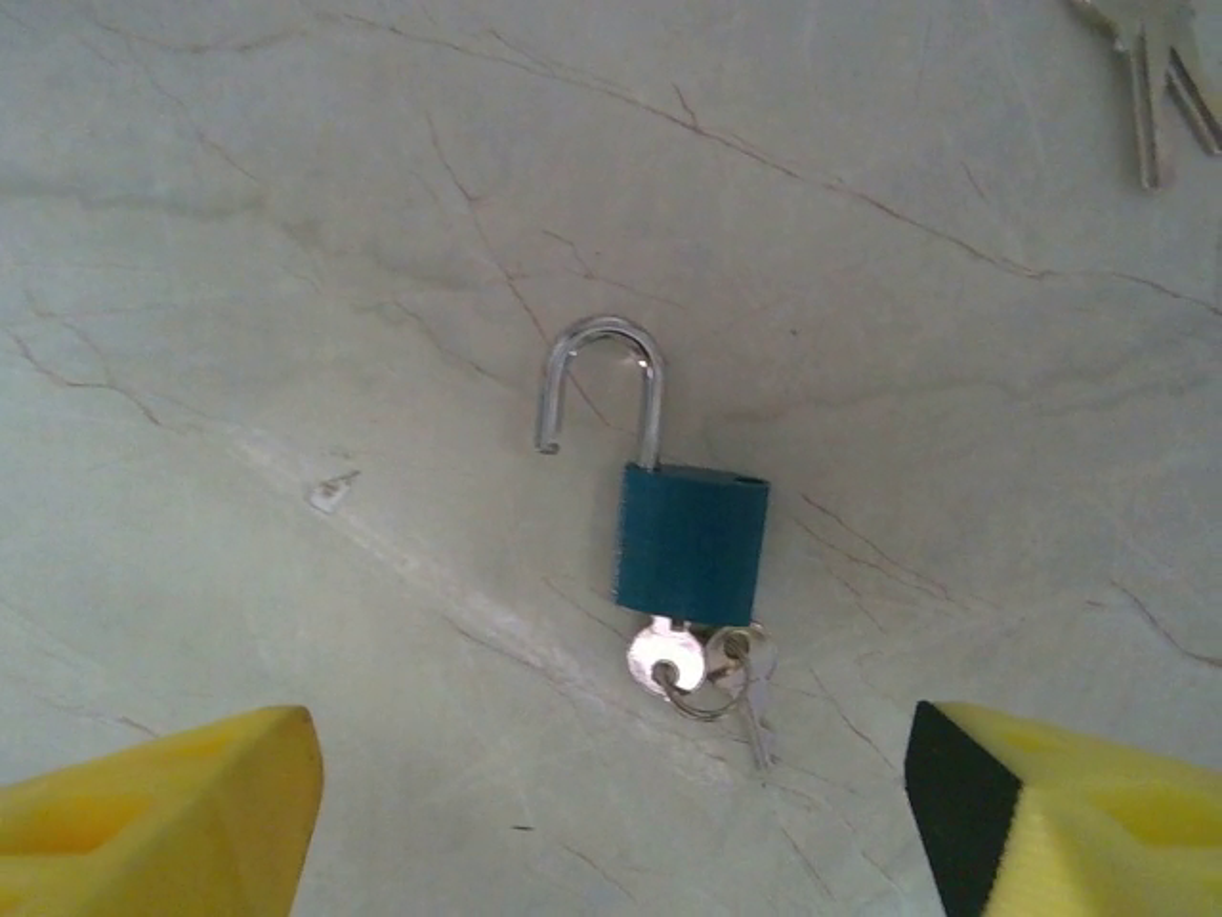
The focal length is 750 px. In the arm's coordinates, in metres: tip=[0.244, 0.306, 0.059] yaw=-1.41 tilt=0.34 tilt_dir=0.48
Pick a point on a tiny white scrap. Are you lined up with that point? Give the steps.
Tiny white scrap: at (329, 495)
Spot straight below the gripper: (639, 624)
Offset right in the picture ≈ -0.059 m
Offset up in the picture ≈ 0.022 m
Picture right, in the arm's axes = (cos(yaw), sin(yaw)) = (cos(-1.41), sin(-1.41)) = (0.160, -0.987)
Picture up, in the arm's axes = (-sin(yaw), cos(yaw)) = (0.987, 0.160)
Move = offset right × picture right + offset up × picture up = -0.059 × (0.160, -0.987) + 0.022 × (0.987, 0.160) = (0.012, 0.062) m
New position = tip + move = (0.244, 0.306) + (0.012, 0.062) = (0.256, 0.368) m
Length of the move = √(0.012² + 0.062²) = 0.063 m
Lined up (within 0.02 m)? 0.063 ≥ 0.02, so no
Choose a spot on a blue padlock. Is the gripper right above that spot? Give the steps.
Blue padlock: at (690, 520)
Spot straight below the gripper: (639, 624)
Offset right in the picture ≈ 0.008 m
Offset up in the picture ≈ 0.021 m
Picture right, in the arm's axes = (cos(yaw), sin(yaw)) = (cos(-1.41), sin(-1.41)) = (0.160, -0.987)
Picture up, in the arm's axes = (-sin(yaw), cos(yaw)) = (0.987, 0.160)
Move = offset right × picture right + offset up × picture up = 0.008 × (0.160, -0.987) + 0.021 × (0.987, 0.160) = (0.022, -0.005) m
New position = tip + move = (0.244, 0.306) + (0.022, -0.005) = (0.266, 0.301) m
Length of the move = √(0.022² + (-0.005)²) = 0.023 m
Lined up (within 0.02 m)? 0.023 ≥ 0.02, so no
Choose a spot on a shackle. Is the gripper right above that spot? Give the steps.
Shackle: at (604, 325)
Spot straight below the gripper: (639, 624)
Offset right in the picture ≈ -0.006 m
Offset up in the picture ≈ 0.053 m
Picture right, in the arm's axes = (cos(yaw), sin(yaw)) = (cos(-1.41), sin(-1.41)) = (0.160, -0.987)
Picture up, in the arm's axes = (-sin(yaw), cos(yaw)) = (0.987, 0.160)
Move = offset right × picture right + offset up × picture up = -0.006 × (0.160, -0.987) + 0.053 × (0.987, 0.160) = (0.051, 0.014) m
New position = tip + move = (0.244, 0.306) + (0.051, 0.014) = (0.295, 0.320) m
Length of the move = √(0.051² + 0.014²) = 0.053 m
Lined up (within 0.02 m)? 0.053 ≥ 0.02, so no
